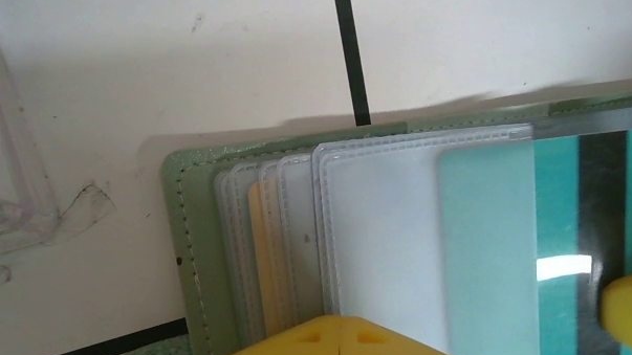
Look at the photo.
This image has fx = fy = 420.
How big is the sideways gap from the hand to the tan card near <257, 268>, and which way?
left 1.8 centimeters
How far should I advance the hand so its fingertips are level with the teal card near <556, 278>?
1.6 centimeters
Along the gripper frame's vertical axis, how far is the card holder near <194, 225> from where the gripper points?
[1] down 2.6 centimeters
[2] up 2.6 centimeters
[2] up 2.6 centimeters
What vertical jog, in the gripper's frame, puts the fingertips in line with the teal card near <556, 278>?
up 0.4 centimeters
